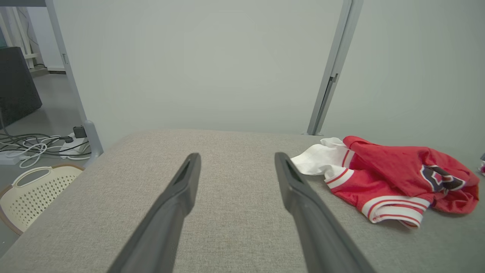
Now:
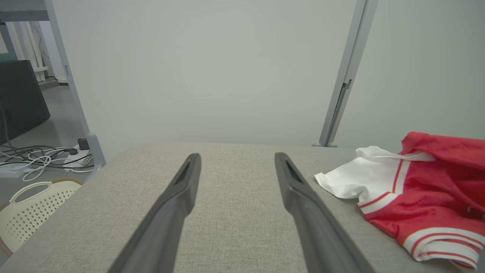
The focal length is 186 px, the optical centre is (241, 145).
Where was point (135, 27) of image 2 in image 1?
[132, 17]
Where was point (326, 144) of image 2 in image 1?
[314, 133]
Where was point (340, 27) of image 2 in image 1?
[328, 24]
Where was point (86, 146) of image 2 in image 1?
[82, 134]
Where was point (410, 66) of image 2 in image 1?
[392, 62]
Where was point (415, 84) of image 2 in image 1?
[397, 79]
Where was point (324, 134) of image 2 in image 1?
[312, 124]
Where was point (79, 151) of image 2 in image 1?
[74, 139]
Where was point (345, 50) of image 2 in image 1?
[332, 45]
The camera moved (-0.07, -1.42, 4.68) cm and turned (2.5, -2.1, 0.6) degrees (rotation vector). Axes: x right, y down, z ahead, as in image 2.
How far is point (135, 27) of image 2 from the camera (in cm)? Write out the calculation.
Same point in image 1: (132, 17)
Lens distortion: too large to triangulate
Estimated depth: about 58.3 cm
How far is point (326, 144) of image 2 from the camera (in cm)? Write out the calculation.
Same point in image 1: (314, 133)
Lens distortion: small
Corrected for the turn = (314, 133) rotated by (-2.5, 2.1, -0.6) degrees = (322, 140)
Shift in x = 322 - 326 = -4 px, too small to triangulate
Estimated depth: about 81.2 cm
